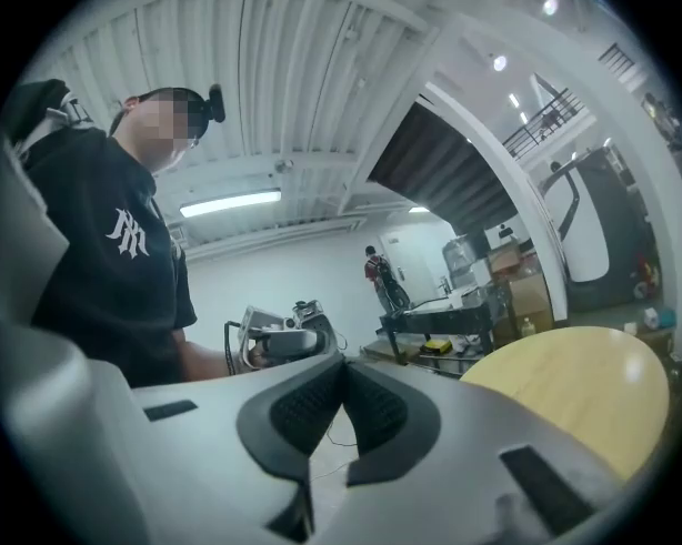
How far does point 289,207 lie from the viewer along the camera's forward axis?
2.639 m

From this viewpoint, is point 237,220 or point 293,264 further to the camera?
point 293,264

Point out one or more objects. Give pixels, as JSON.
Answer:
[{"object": "table", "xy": [577, 391]}]

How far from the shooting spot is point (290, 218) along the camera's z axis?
9.577 feet

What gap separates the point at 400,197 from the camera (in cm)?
325.0

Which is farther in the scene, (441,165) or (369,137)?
(441,165)

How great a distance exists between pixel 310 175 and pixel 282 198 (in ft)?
1.663

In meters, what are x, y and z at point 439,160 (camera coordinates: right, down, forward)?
(1.299, -1.491, 1.818)

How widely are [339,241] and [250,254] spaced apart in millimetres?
1734

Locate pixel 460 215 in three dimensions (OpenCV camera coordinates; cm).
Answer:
(208.5, -99.8, 252.0)

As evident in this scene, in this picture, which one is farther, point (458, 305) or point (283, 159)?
point (283, 159)

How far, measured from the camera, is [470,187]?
1979 mm

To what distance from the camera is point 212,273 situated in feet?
8.243

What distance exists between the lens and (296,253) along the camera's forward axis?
3.081 m

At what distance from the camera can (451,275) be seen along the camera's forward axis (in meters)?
2.171

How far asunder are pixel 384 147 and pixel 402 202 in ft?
5.851

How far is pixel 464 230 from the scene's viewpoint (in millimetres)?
2709

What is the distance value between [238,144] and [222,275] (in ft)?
6.870
